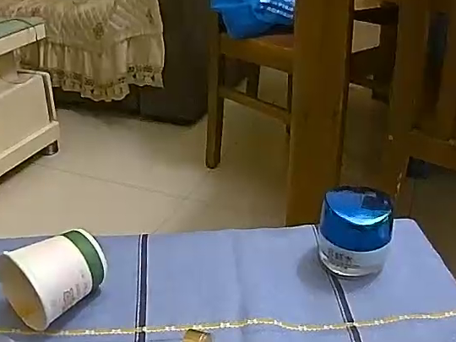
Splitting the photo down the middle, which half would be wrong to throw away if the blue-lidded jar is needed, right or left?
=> Right
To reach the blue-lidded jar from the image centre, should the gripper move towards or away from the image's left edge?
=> Away from
